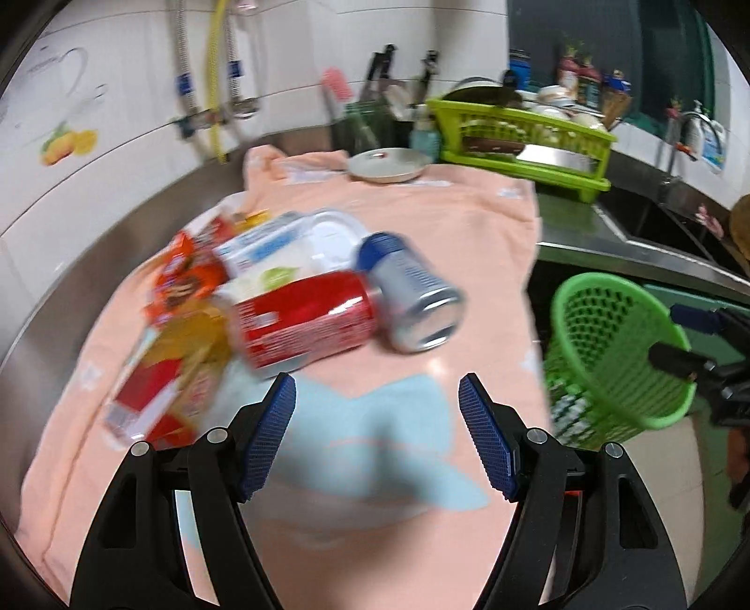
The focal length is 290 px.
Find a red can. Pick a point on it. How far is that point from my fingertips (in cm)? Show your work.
Where the fingertips would meet: pixel (376, 378), depth ≈ 13.1 cm
Red can: pixel (313, 318), depth ≈ 20.5 cm
Ahead = object depth - fingertip depth = 20.5 - 13.1 = 7.4 cm
Right of the fingertips ≈ -4.5 cm
Down from the fingertips ≈ -2.3 cm
Total distance = √(ahead² + right² + down²) = √(7.4² + (-4.5)² + (-2.3)²) = 9.0 cm
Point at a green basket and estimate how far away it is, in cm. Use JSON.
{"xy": [459, 119], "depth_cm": 46.3}
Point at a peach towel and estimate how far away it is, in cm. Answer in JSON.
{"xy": [472, 223], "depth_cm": 39.6}
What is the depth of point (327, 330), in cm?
20.8
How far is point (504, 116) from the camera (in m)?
0.425
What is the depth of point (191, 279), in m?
0.254
